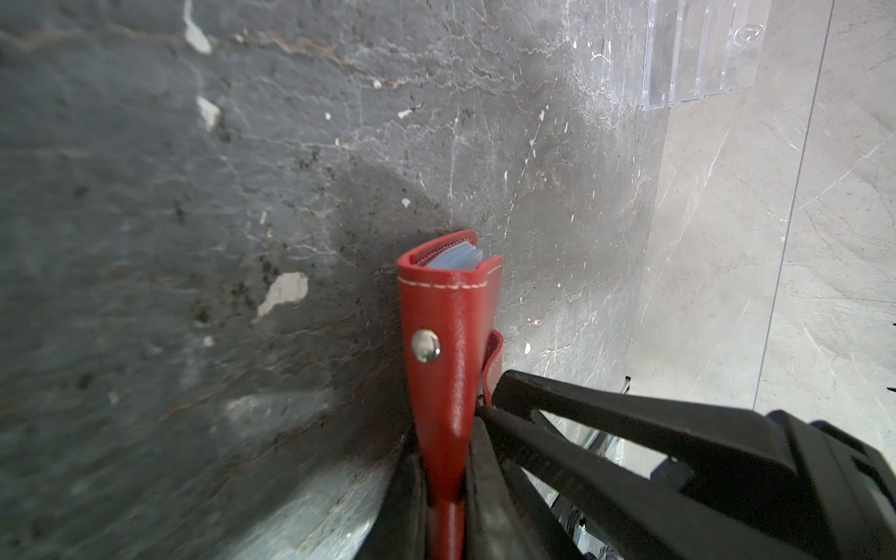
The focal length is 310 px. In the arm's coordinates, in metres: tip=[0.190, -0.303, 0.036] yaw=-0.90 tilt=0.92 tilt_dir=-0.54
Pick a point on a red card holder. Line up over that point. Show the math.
Red card holder: at (449, 300)
Spot straight below the gripper: (386, 412)
Error right in the image ~ -0.015 m, after correcting for the viewing angle (in raw pixels, the point is right of the landing spot)
Error up in the image ~ 0.049 m
Image right, in the arm's axes = (cos(yaw), sin(yaw)) = (cos(-0.90), sin(-0.90)) = (0.622, -0.783)
Image up, in the arm's axes = (-sin(yaw), cos(yaw)) = (0.783, 0.622)
Move = error right * image right + error up * image up = -0.015 * (0.622, -0.783) + 0.049 * (0.783, 0.622) = (0.029, 0.042) m
New position = tip + move = (0.190, -0.303) + (0.029, 0.042) = (0.219, -0.261) m
Distance to move = sqrt(0.029**2 + 0.042**2) = 0.051 m
Lined up to begin with (within 0.02 m)? 0.051 >= 0.02, so no
